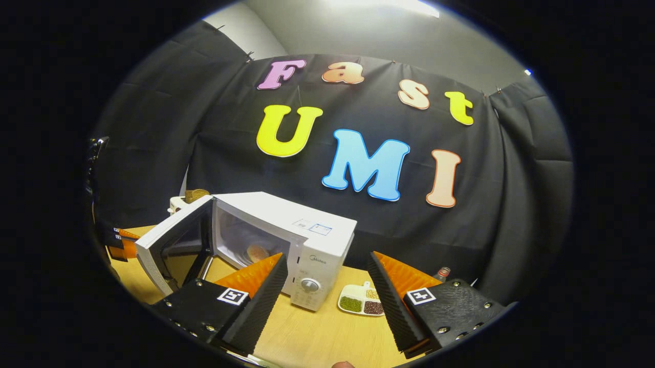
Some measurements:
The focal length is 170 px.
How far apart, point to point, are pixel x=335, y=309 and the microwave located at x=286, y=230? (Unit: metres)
A straight line from pixel x=335, y=309 to the microwave located at x=286, y=230 would be 0.292 m long.
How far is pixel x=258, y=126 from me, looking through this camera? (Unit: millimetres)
Pixel x=258, y=126 lies at roughly 777 mm from the camera.
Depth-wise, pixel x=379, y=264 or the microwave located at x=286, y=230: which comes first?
Comparing pixel x=379, y=264 with the microwave located at x=286, y=230, the nearer to the camera is pixel x=379, y=264.
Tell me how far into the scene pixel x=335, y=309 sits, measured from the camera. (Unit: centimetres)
Along the camera's viewing axis, pixel x=335, y=309 is 32.6 cm out.
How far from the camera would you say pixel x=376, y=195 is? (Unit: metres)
The estimated depth of pixel x=376, y=195 from the camera is 0.664 m.
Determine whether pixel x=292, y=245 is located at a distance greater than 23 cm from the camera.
yes
